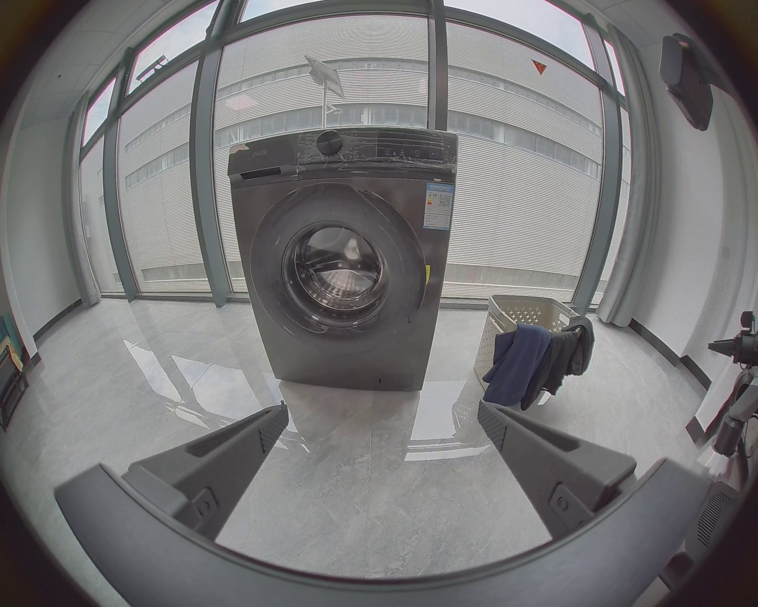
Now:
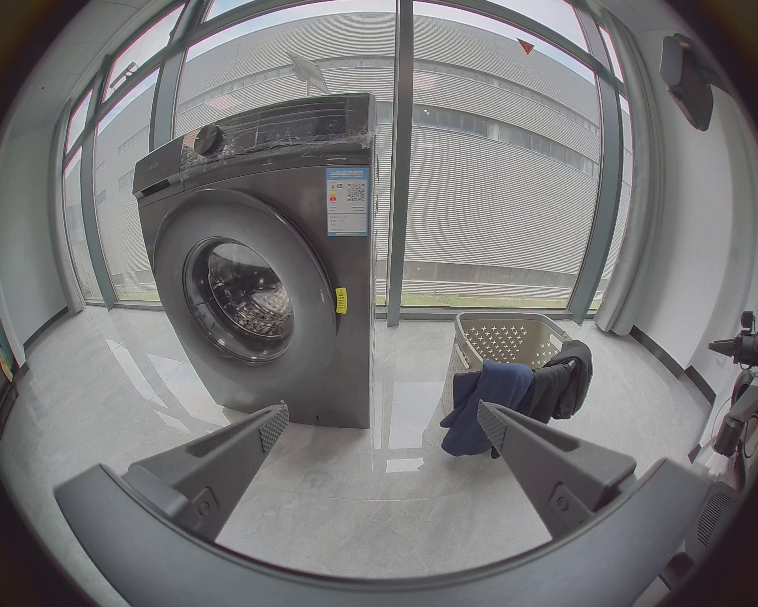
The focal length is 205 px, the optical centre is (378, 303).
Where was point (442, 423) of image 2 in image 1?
[484, 379]
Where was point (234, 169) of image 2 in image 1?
[354, 171]
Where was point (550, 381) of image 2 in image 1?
[563, 342]
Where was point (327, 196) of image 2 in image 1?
[425, 201]
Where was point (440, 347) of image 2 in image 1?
[466, 330]
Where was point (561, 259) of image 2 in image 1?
[564, 259]
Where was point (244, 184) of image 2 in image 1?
[362, 184]
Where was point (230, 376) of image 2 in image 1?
[306, 346]
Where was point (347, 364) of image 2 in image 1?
[418, 327]
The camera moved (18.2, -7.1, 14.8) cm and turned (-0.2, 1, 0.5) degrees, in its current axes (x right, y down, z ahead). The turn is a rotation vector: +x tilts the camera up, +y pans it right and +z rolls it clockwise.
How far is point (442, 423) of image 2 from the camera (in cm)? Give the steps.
Match in image 1: (484, 379)
Lens distortion: too large to triangulate
Estimated depth ≈ 49.4 cm
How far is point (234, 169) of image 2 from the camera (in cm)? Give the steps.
Match in image 1: (354, 171)
Lens distortion: too large to triangulate
Estimated depth ≈ 26.7 cm
